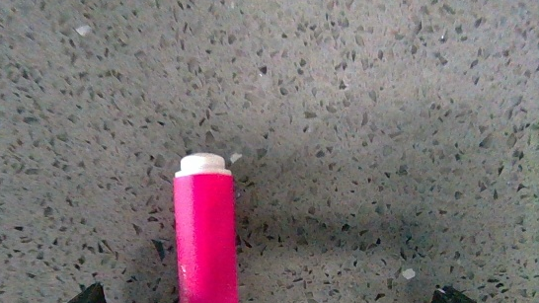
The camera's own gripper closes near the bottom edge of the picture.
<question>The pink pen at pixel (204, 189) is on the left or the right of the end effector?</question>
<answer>Left</answer>
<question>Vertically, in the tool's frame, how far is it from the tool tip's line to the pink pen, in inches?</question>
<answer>Up 1.0 in</answer>
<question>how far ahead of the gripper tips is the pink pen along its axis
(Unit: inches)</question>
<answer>~0.3 in</answer>
